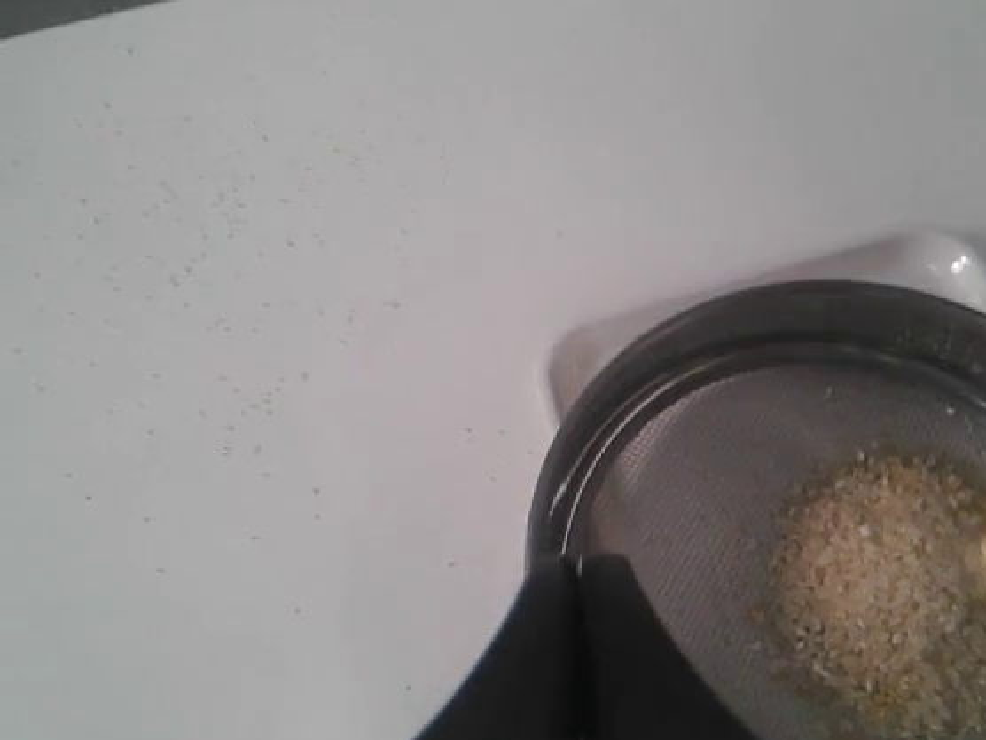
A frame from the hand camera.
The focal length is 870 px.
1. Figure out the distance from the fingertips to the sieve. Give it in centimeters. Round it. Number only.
25
